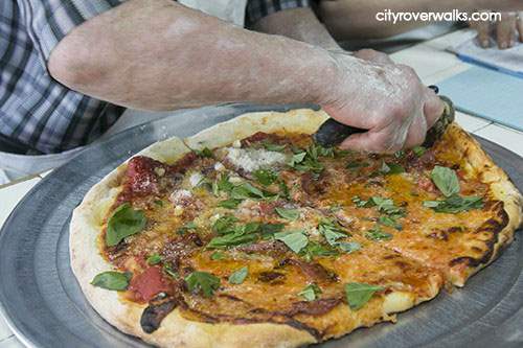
Could you estimate how far the black handle at <340, 130> is from the camera in m? A rough figure will do. Return JSON. Answer: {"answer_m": 1.3}
Estimate how far from the lens the green herb garnish at <455, 204> is. (in m) A rough figure will do. Return JSON. Answer: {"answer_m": 1.3}
